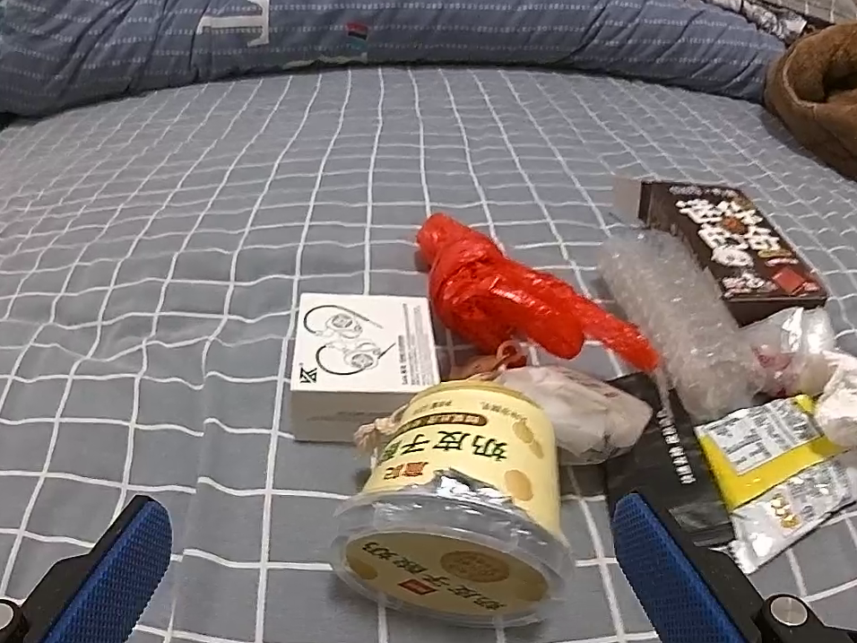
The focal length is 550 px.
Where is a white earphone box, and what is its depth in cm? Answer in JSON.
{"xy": [367, 355], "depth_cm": 26.6}
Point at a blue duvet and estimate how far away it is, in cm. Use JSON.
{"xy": [113, 7], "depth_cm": 71.6}
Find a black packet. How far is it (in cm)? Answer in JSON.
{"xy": [665, 464], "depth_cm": 24.7}
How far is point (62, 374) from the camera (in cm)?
30.7
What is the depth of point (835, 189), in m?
0.525
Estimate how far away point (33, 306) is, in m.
0.370
